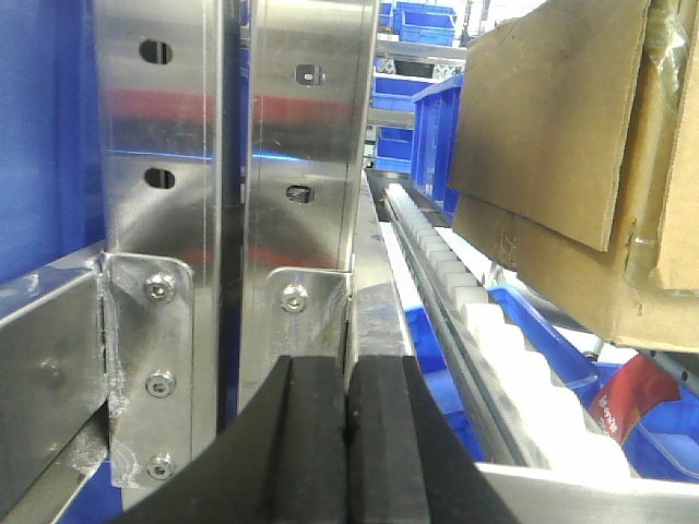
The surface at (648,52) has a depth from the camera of 0.26 m.
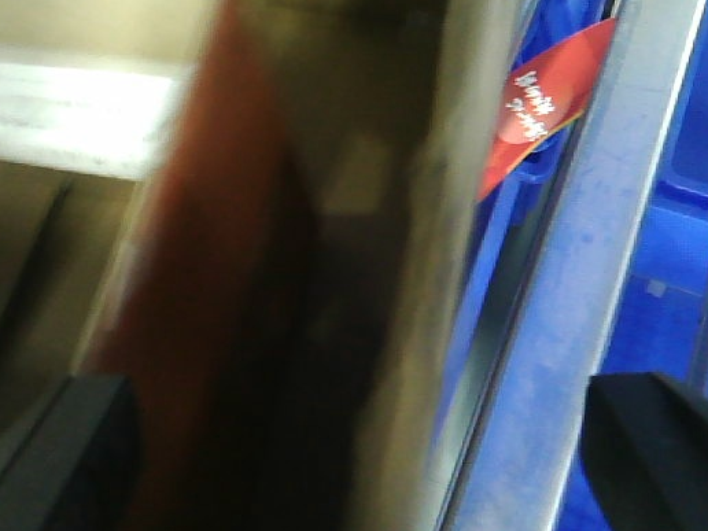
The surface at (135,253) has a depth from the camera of 0.13 m.
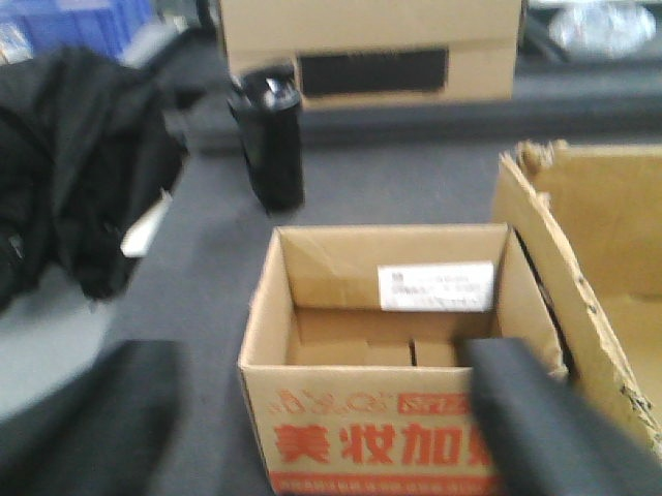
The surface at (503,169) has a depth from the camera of 0.44 m.
